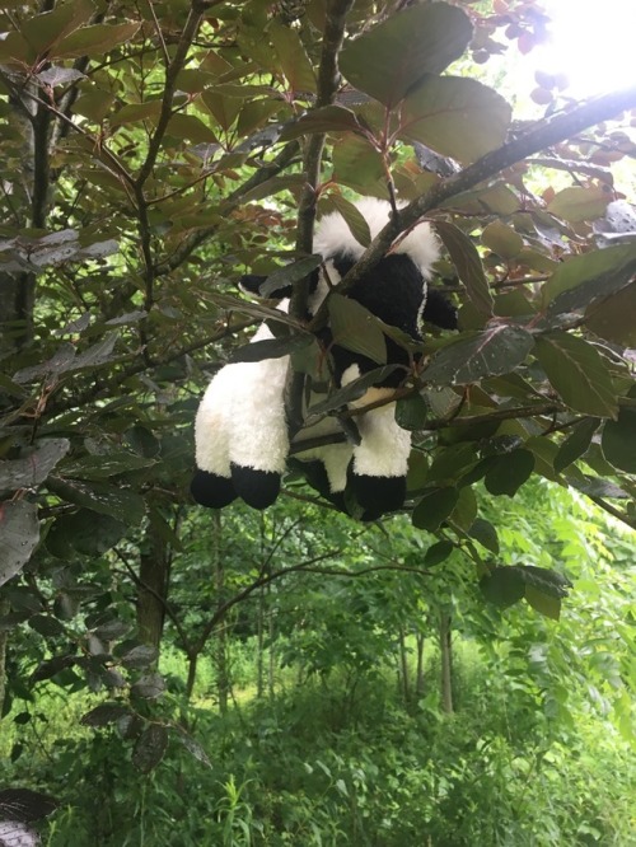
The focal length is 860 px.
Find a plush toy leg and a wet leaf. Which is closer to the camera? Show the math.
Plush toy leg: at (242, 434), depth ~ 71.2 cm
Wet leaf: at (480, 355), depth ~ 52.2 cm
Compare the depths: 52.2 < 71.2
Answer: wet leaf
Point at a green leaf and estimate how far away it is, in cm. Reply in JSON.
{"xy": [456, 117], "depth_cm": 51.4}
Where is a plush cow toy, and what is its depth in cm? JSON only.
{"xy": [261, 387], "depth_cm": 73.2}
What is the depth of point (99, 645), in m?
1.004
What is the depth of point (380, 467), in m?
0.705
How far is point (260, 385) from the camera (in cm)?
73.4
